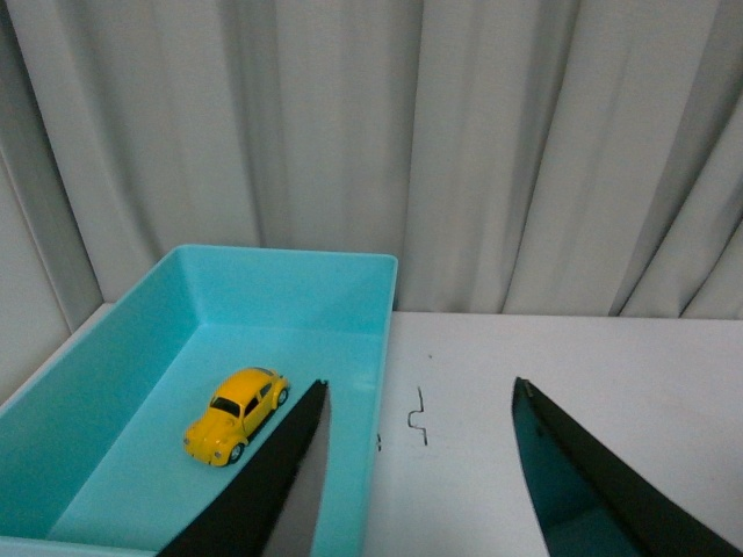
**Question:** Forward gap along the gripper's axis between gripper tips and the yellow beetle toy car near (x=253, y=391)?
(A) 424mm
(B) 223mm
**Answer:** (B)

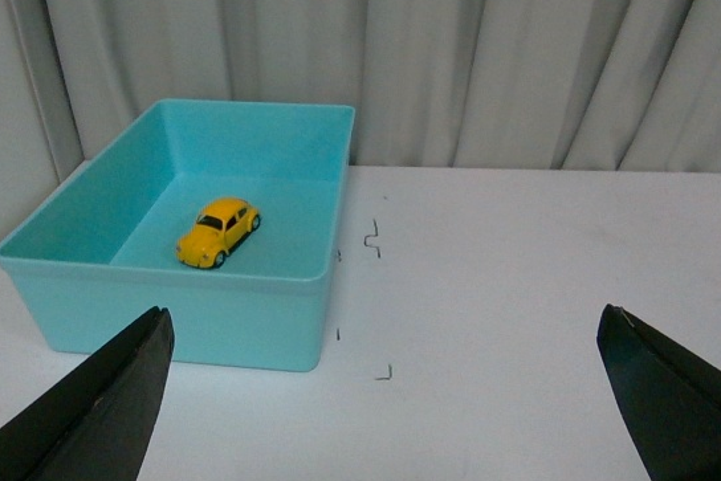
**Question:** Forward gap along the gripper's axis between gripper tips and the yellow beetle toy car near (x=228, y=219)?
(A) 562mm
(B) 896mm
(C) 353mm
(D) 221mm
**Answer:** (C)

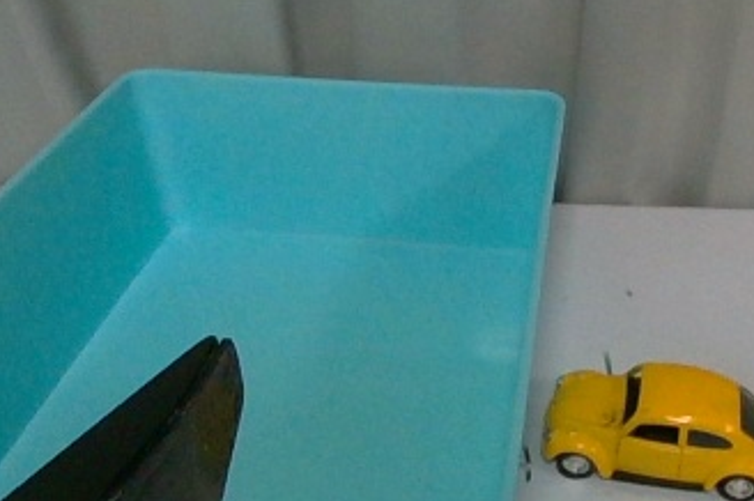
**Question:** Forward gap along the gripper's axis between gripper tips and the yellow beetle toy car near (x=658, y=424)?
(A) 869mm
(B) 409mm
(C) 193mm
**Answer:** (C)

